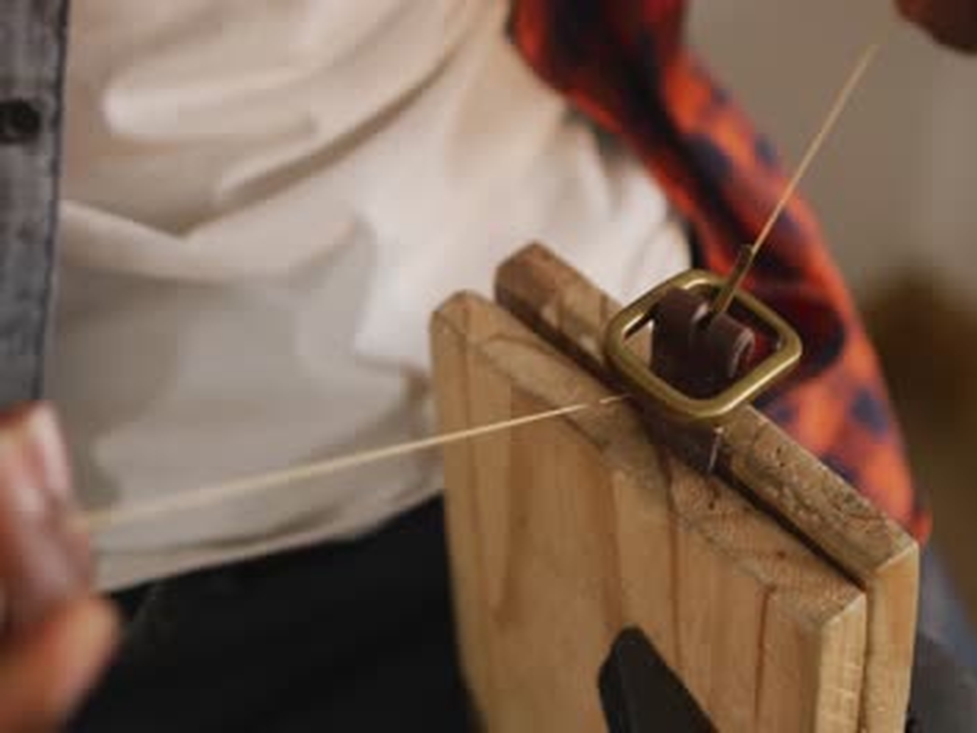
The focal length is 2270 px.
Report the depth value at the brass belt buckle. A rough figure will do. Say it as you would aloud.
sixty-two centimetres
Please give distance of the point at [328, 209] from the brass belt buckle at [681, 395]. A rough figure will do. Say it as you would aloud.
twenty-four centimetres
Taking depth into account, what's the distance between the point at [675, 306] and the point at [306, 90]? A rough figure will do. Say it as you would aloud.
twenty-four centimetres
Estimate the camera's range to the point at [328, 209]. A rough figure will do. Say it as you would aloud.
eighty-two centimetres
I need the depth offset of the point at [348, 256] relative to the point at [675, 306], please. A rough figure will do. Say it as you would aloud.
nineteen centimetres
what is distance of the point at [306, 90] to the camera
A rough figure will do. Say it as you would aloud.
eighty-two centimetres
